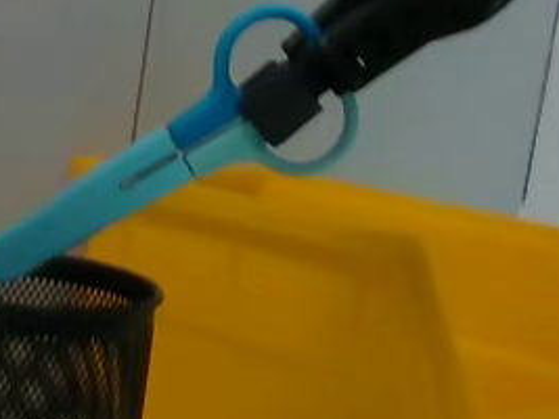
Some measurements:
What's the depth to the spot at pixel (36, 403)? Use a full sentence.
The depth of the spot at pixel (36, 403) is 0.330 m.
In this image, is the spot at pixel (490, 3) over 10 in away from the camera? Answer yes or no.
Yes
